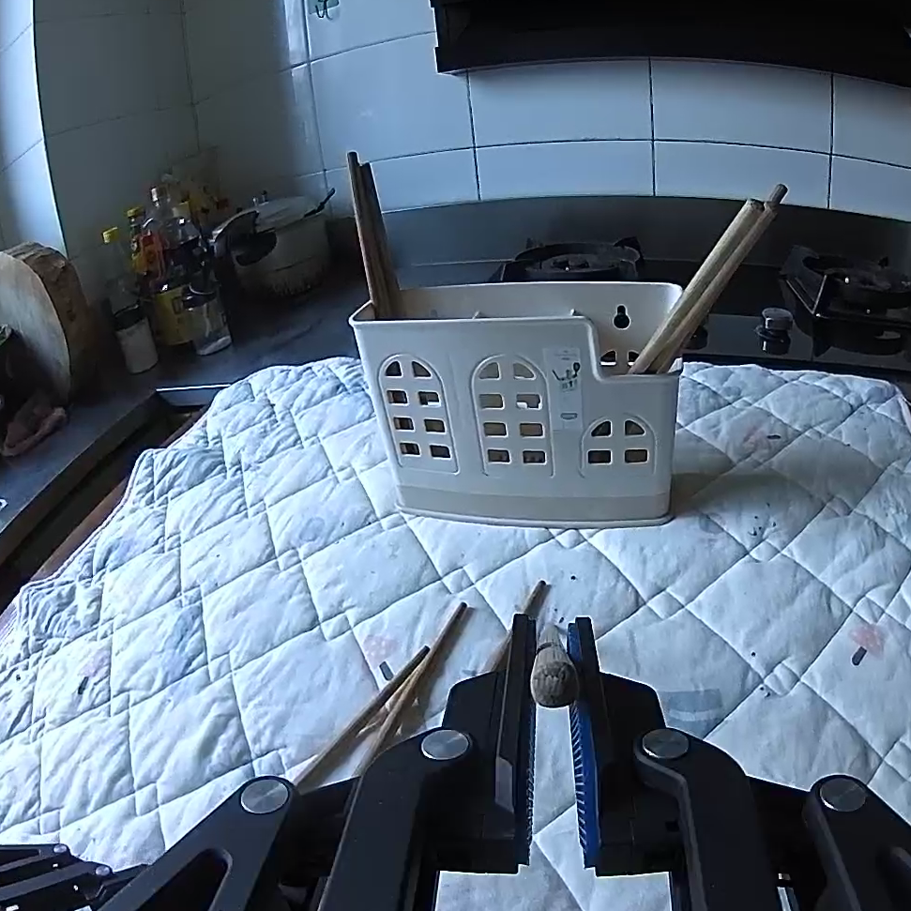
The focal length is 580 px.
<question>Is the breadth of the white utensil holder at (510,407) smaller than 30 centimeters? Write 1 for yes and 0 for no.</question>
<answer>1</answer>
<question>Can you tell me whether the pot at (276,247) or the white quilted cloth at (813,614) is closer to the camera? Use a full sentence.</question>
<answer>Between the white quilted cloth at (813,614) and the pot at (276,247), the nearer to the camera turns out to be the white quilted cloth.</answer>
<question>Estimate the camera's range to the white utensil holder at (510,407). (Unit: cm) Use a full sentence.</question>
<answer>From the lens, the white utensil holder at (510,407) is about 33.4 centimeters away.</answer>
